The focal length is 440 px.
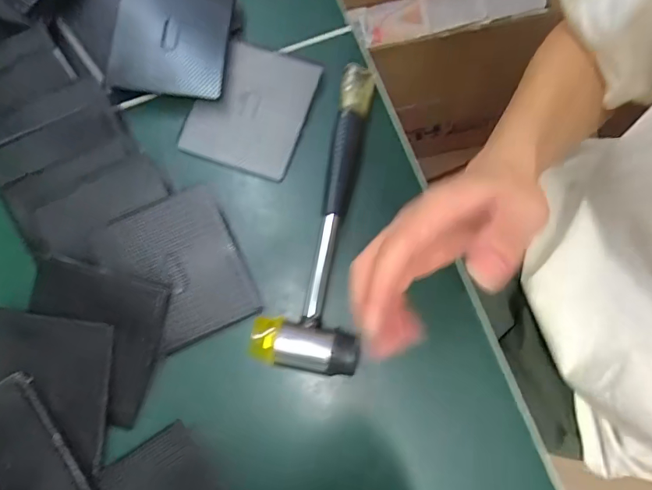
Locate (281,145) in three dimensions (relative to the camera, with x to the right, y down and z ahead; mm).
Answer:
(-38, -85, 372)

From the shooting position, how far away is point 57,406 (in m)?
0.32

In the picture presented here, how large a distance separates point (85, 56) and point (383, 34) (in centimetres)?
60.4

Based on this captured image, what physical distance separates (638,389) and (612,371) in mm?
27

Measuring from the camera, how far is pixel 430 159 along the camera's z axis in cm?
94.8

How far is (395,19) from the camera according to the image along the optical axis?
0.84 meters

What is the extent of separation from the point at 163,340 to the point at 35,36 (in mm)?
278

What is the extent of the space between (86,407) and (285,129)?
0.27 meters

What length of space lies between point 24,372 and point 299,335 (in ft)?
0.66

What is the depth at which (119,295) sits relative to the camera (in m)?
0.32

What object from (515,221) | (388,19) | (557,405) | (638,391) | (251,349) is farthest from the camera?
(388,19)

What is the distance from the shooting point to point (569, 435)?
1.538 feet

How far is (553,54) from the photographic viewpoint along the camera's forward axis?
1.181 ft

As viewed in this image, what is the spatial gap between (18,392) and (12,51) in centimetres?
27.5

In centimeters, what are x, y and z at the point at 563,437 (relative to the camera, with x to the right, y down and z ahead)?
(25.9, 20.9, 47.5)

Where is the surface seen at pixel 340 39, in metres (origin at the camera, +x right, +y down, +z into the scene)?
(0.013, -0.184, 0.390)

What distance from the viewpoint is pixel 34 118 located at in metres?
0.35

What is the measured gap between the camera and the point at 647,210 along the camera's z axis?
1.124 feet

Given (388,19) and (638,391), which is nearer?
(638,391)

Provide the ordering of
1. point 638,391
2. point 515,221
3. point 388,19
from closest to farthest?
1. point 515,221
2. point 638,391
3. point 388,19

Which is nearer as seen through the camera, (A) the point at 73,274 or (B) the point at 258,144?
(A) the point at 73,274

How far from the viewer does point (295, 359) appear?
0.31 meters

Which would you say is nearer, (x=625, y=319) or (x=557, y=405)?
(x=625, y=319)
